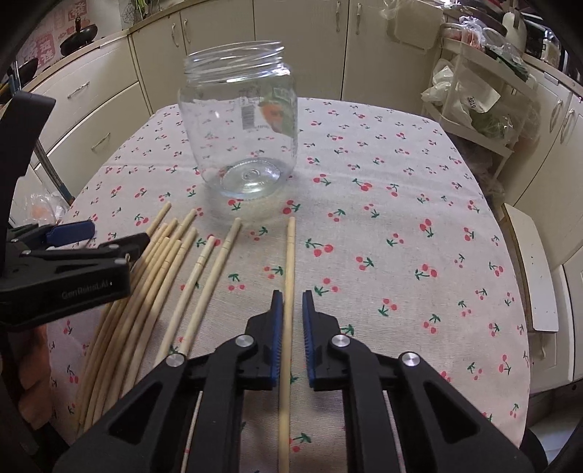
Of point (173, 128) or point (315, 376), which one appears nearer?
point (315, 376)

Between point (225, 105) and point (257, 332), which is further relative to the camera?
point (225, 105)

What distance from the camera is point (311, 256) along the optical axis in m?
0.150

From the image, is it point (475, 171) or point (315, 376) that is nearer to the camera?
point (315, 376)

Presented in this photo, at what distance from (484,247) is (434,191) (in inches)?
2.92

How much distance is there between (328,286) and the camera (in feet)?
0.449

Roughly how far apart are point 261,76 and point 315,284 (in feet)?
0.426

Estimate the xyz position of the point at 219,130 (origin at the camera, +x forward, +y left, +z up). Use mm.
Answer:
(124, 47, 72)

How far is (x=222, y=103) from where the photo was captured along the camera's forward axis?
0.108 meters

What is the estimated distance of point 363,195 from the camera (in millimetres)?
180

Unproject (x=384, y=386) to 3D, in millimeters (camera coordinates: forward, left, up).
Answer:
(61, -31, -49)

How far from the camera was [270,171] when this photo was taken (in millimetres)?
164

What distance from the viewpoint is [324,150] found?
22.0cm

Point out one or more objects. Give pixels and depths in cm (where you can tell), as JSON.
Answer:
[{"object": "jar", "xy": [241, 127], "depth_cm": 12.4}, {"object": "white stool", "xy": [532, 269]}]

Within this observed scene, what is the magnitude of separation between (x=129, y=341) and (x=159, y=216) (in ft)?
0.346

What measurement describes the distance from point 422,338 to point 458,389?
4.6 centimetres

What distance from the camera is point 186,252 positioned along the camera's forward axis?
0.491 feet

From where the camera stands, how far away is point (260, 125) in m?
0.128
